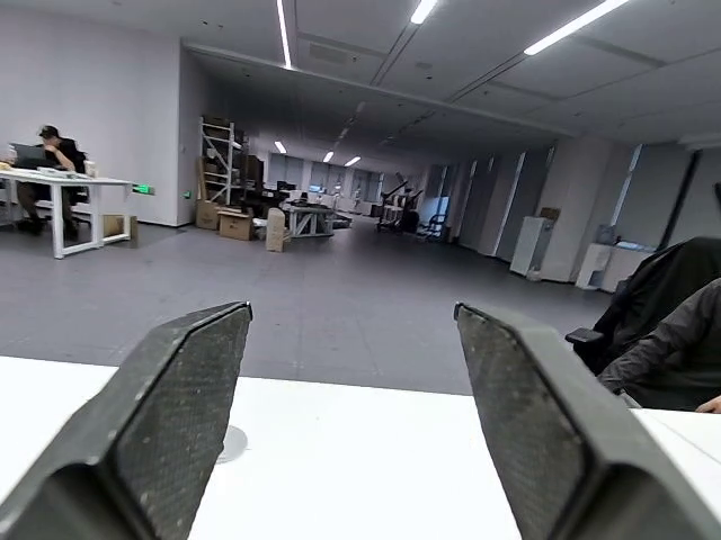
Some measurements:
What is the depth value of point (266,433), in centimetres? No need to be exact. 40
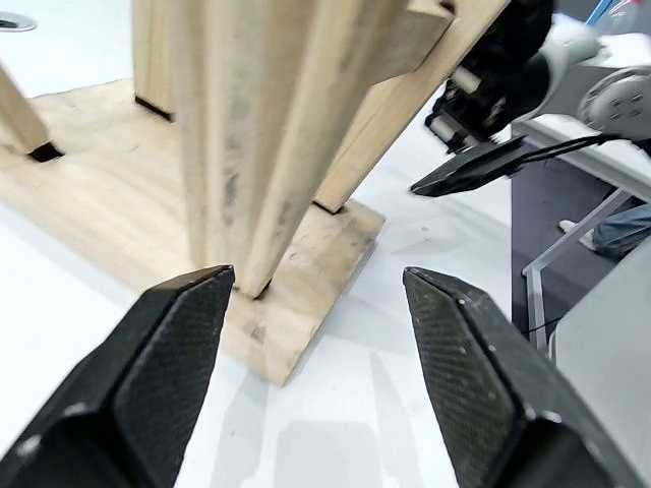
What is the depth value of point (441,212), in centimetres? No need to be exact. 30
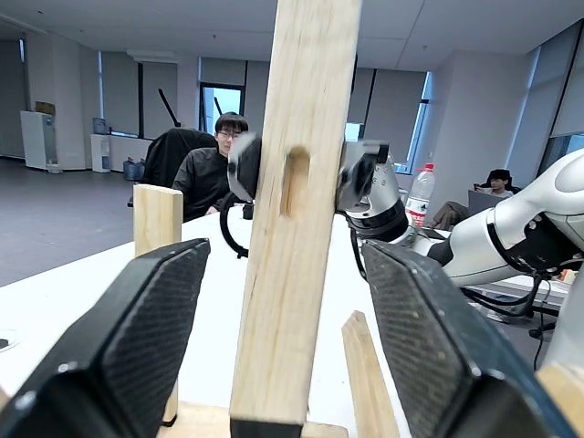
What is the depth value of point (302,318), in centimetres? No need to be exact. 12
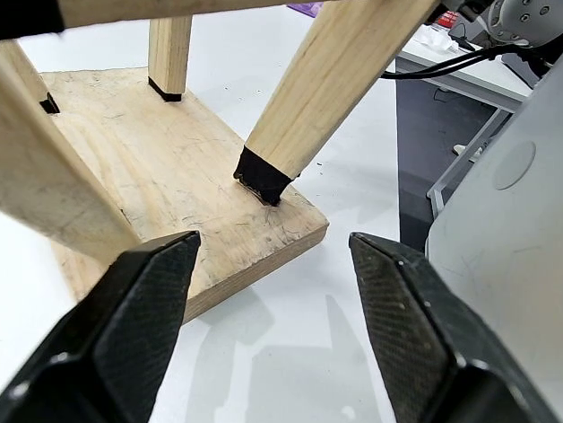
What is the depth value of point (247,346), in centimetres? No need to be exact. 13
